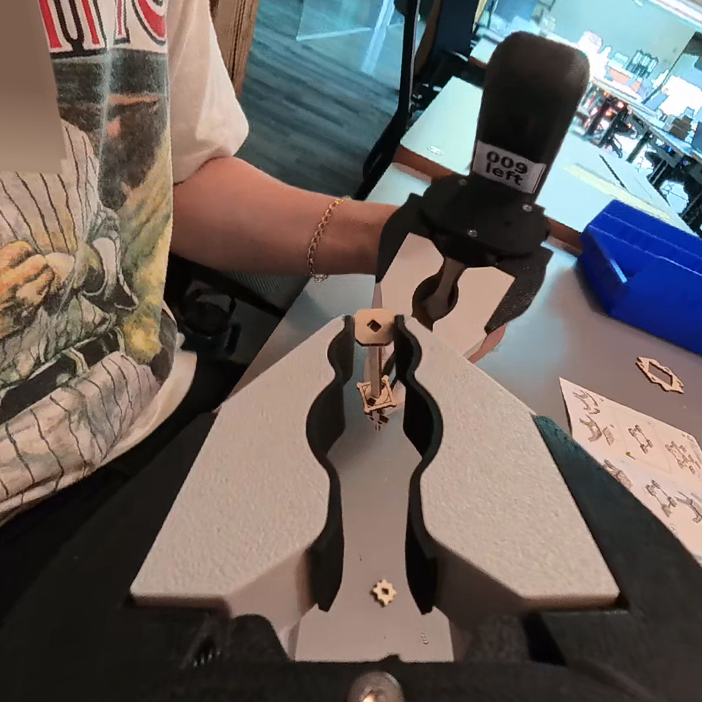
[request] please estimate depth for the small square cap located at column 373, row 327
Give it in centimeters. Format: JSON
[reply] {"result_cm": 15.1}
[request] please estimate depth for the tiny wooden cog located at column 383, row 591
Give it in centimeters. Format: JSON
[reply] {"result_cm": 25.8}
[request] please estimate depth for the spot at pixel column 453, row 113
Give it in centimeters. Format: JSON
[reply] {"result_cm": 124.2}
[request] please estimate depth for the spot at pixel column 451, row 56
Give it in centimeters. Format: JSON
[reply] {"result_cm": 304.3}
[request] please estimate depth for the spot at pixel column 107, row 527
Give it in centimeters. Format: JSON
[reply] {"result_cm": 7.3}
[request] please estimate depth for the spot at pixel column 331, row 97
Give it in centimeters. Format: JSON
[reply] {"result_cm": 397.0}
